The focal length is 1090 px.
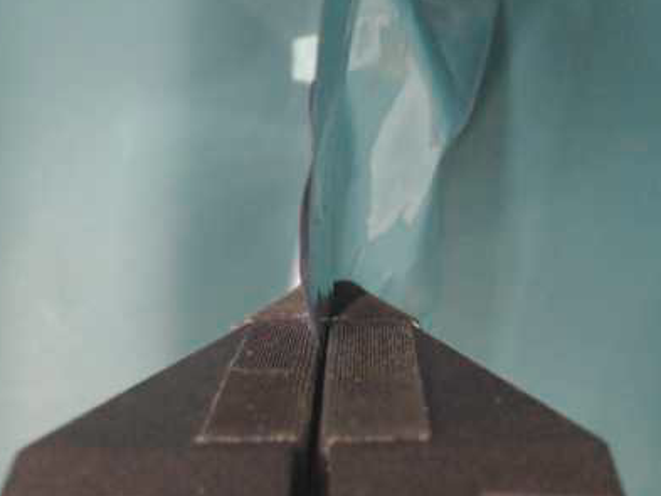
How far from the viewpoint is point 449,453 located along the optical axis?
0.302 ft

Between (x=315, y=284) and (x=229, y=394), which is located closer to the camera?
(x=229, y=394)

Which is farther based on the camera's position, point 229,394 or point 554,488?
point 229,394

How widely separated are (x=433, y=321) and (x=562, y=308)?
38 mm

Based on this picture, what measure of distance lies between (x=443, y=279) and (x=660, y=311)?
6.6cm

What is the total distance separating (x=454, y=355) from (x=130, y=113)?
0.626ft

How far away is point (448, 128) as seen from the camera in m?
0.29

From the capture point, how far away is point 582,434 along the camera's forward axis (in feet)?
0.31

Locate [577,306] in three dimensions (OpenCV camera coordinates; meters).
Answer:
(0.072, 0.017, 0.319)

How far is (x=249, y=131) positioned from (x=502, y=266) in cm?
8.2

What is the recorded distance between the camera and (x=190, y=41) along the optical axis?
0.28 meters

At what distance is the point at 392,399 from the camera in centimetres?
10.5

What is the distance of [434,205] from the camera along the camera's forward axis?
0.30m

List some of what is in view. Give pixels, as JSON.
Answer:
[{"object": "bag", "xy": [402, 89]}]

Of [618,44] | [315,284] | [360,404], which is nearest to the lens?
[360,404]

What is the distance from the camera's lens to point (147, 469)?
0.293ft

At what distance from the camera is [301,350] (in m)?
0.12

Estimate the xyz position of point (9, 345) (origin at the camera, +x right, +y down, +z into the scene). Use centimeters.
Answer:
(-9.3, 2.8, 31.9)
